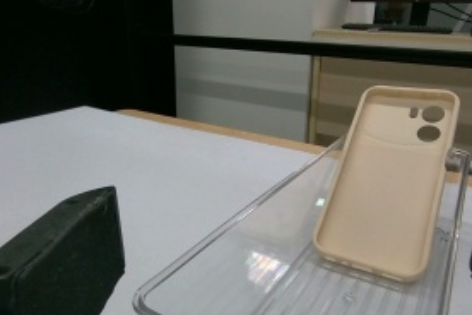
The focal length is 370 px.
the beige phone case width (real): 7.8 centimetres
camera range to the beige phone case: 27.5 centimetres
